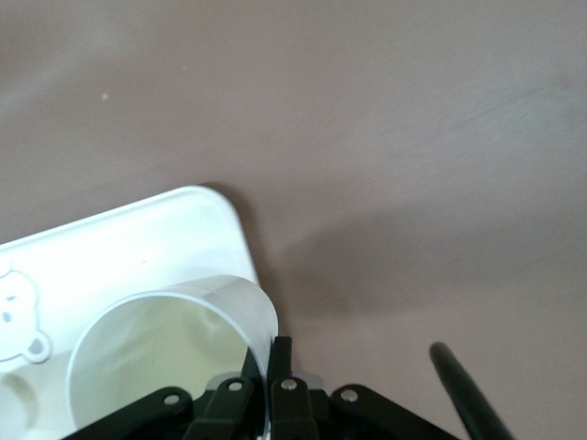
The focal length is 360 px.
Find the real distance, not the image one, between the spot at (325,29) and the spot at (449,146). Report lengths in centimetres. 11.3 cm
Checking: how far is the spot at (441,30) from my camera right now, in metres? 0.232 m
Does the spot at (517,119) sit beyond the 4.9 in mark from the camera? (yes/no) yes
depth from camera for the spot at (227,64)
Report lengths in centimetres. 25.3 cm
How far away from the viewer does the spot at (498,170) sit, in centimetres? 23.8 cm
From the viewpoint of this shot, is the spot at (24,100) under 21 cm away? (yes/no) no
